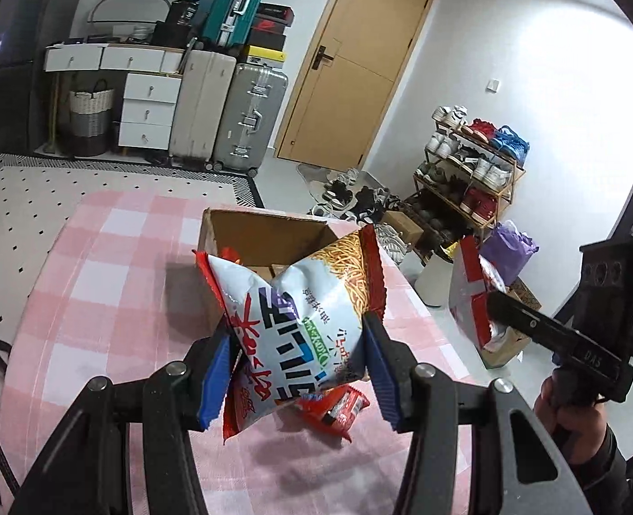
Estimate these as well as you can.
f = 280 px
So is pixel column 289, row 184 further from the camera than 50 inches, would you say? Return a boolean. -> true
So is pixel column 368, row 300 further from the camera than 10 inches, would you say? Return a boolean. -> false
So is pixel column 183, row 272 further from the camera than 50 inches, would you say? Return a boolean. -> false
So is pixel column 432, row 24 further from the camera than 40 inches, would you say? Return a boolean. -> true
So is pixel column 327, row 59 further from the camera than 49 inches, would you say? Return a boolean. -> true
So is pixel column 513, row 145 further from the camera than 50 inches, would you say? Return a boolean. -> true
